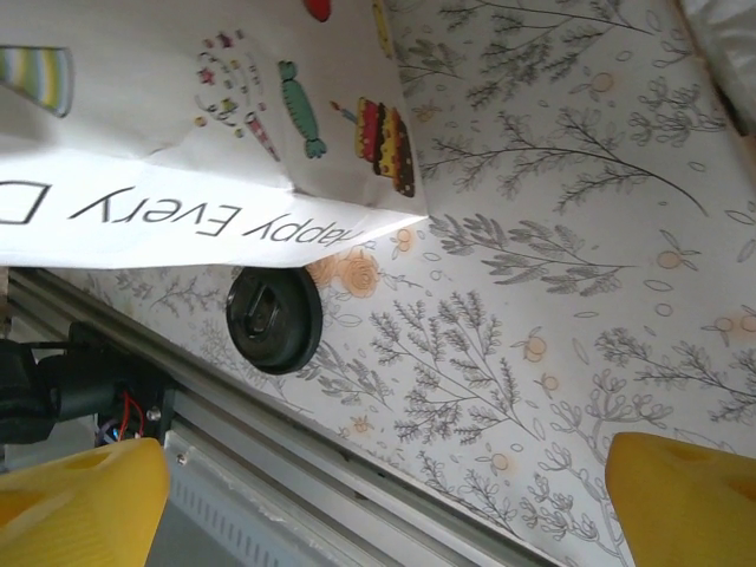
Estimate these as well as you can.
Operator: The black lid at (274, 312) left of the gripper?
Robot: Yes
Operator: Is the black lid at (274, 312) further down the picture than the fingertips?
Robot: No
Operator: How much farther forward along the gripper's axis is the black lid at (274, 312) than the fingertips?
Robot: Approx. 0.223 metres
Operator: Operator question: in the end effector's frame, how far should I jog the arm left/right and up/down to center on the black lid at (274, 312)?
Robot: 0.076 metres left; 0.088 metres down
